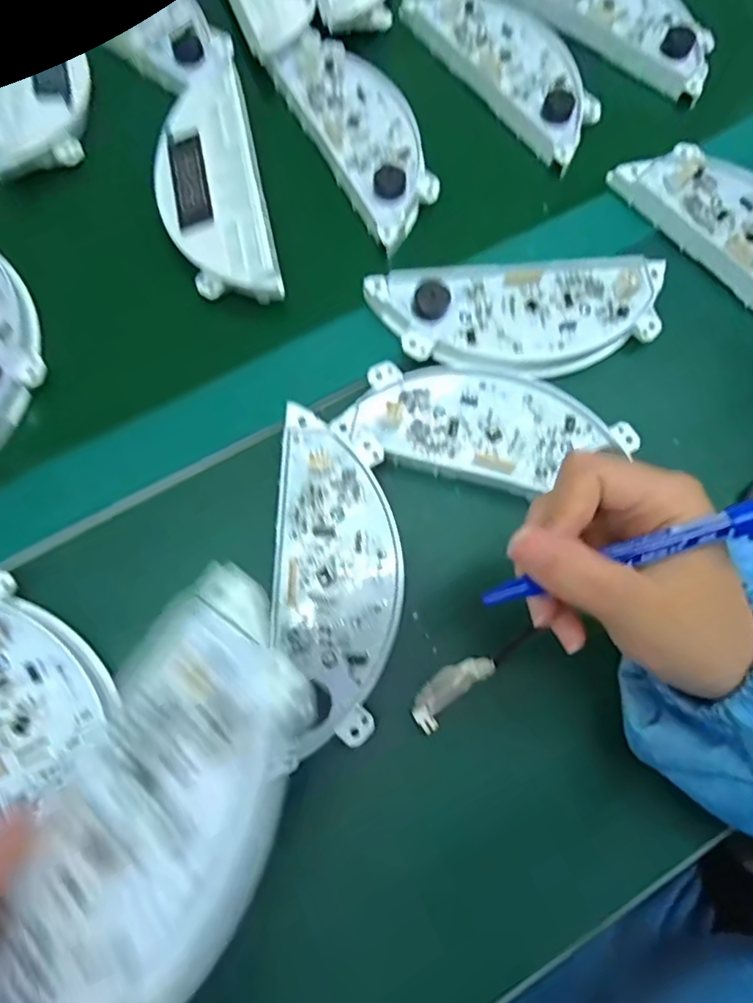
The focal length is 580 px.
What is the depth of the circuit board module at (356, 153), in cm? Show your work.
Endpoints: (301, 36), (417, 218)
Physical size ≈ 14.8 cm
Size in the image = √((417 - 301)² + (218 - 36)²) = 216 px
Depth = focal length × physical size / size in the image = 580 × 14.8 / 216 = 39.7 cm
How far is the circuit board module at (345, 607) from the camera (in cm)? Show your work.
Endpoints: (314, 414), (294, 769)
Physical size ≈ 18.0 cm
Size in the image = √((314 - 294)² + (769 - 414)²) = 356 px
Depth = focal length × physical size / size in the image = 580 × 18.0 / 356 = 29.3 cm
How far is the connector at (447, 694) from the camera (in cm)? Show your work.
Endpoints: (418, 726), (488, 657)
Physical size ≈ 4.9 cm
Size in the image = √((488 - 418)² + (726 - 657)²) = 98 px
Depth = focal length × physical size / size in the image = 580 × 4.9 / 98 = 29.0 cm
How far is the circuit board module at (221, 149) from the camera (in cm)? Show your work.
Endpoints: (212, 30), (269, 304)
Physical size ≈ 18.0 cm
Size in the image = √((269 - 212)² + (304 - 30)²) = 280 px
Depth = focal length × physical size / size in the image = 580 × 18.0 / 280 = 37.3 cm
